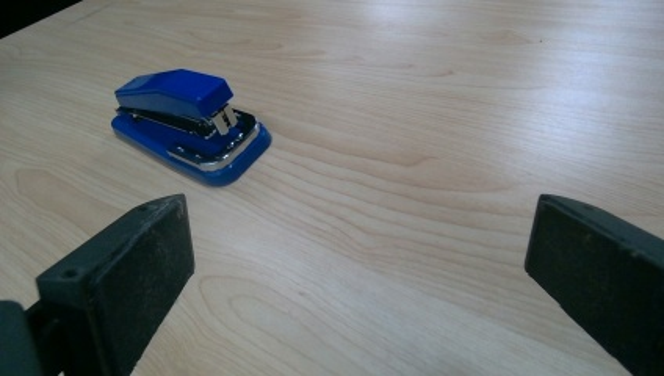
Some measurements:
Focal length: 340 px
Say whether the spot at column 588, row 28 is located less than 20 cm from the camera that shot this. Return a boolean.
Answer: false
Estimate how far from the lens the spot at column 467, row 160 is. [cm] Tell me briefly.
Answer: 20.5 cm, roughly.
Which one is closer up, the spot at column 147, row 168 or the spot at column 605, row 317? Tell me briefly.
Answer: Should be the spot at column 605, row 317.
